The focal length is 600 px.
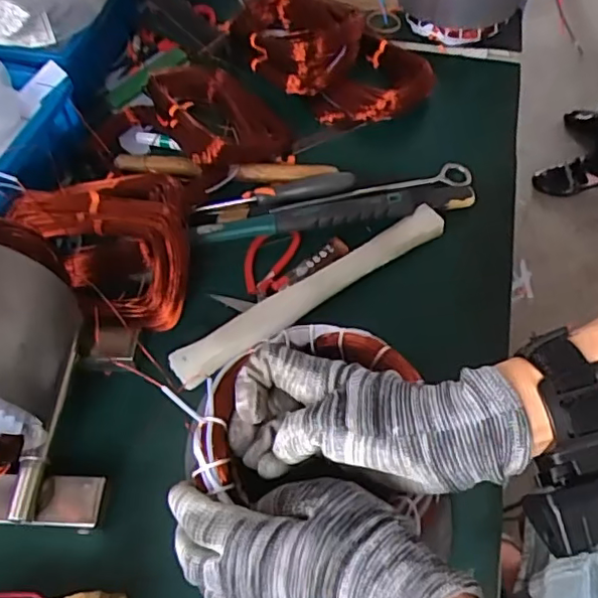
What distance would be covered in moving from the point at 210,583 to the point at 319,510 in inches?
2.88

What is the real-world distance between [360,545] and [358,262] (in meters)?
0.340

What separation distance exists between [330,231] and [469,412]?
347 millimetres

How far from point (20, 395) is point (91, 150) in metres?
0.296

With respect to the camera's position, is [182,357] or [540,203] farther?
[540,203]

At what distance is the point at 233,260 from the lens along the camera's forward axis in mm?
588

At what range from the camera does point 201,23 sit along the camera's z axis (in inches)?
30.06

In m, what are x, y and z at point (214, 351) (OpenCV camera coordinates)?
(-0.074, 0.046, 0.530)

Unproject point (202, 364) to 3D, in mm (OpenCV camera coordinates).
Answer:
(-83, 57, 523)

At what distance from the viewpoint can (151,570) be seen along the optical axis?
1.498 feet

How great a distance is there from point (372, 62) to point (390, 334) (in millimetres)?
353

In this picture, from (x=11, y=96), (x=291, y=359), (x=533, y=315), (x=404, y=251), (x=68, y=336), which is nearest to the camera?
(x=291, y=359)

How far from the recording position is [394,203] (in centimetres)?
59.4

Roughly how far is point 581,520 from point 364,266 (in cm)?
33.7

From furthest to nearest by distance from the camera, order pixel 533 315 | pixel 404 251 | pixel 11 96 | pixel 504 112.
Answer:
pixel 533 315 > pixel 504 112 > pixel 11 96 > pixel 404 251

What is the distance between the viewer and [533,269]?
1.433 metres

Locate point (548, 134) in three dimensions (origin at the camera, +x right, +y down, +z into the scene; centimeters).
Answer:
(70.8, -46.8, 171.6)

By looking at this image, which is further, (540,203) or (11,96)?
(540,203)

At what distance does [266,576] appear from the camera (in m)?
0.281

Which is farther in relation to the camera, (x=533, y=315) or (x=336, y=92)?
(x=533, y=315)

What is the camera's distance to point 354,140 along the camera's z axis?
720 mm

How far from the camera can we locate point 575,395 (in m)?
0.270

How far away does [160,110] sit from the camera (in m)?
0.658
